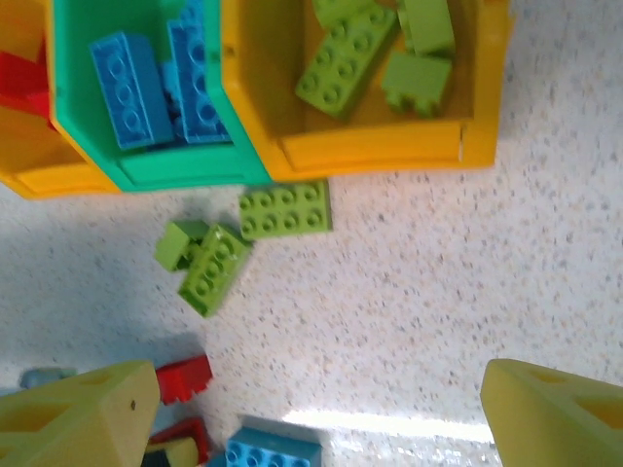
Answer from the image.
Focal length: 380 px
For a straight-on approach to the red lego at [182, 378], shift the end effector 9.2 cm to the left and 13.2 cm down.
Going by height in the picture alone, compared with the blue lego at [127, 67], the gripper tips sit lower.
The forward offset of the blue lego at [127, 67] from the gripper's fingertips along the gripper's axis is 18.5 cm.
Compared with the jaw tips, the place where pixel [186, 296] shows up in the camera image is higher.
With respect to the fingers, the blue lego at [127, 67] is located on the left.
